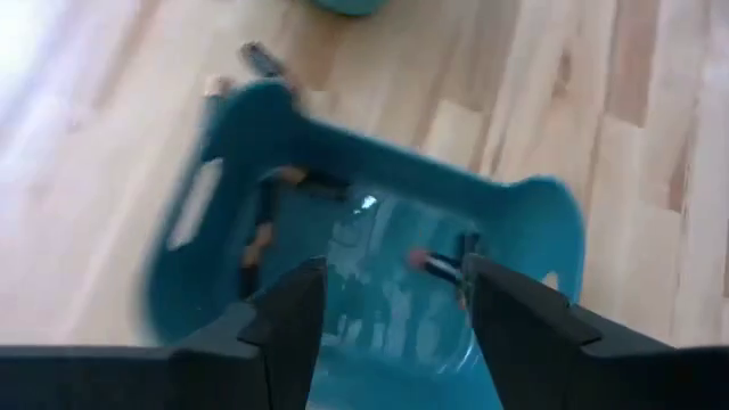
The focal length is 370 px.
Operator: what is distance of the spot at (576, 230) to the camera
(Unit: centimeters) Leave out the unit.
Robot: 20.5
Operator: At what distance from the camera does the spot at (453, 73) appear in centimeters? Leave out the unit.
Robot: 30.4
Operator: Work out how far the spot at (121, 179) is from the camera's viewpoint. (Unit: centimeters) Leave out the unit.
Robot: 24.6
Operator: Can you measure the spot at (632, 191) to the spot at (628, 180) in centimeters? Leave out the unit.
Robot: 1.0
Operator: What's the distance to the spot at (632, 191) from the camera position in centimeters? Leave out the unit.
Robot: 31.0
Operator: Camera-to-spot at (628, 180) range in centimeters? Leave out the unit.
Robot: 31.2
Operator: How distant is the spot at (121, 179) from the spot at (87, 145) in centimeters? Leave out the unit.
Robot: 3.3
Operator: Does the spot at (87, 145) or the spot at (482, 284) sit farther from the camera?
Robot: spot at (87, 145)
